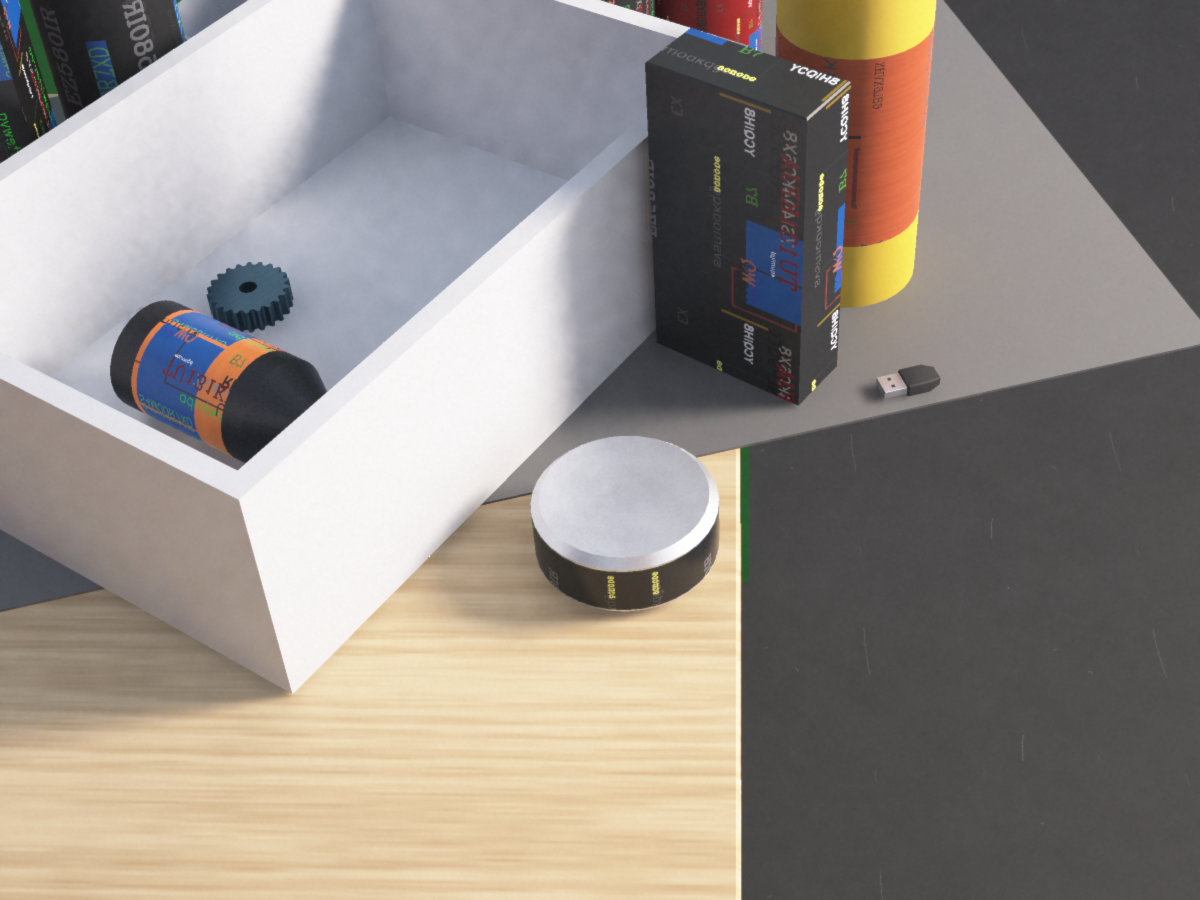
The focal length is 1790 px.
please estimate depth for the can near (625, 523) 792 mm.
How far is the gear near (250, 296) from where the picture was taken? 952 mm.
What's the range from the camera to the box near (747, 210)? 830 mm.
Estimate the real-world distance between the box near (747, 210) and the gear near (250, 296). 283 mm.
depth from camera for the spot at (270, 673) 776 mm.
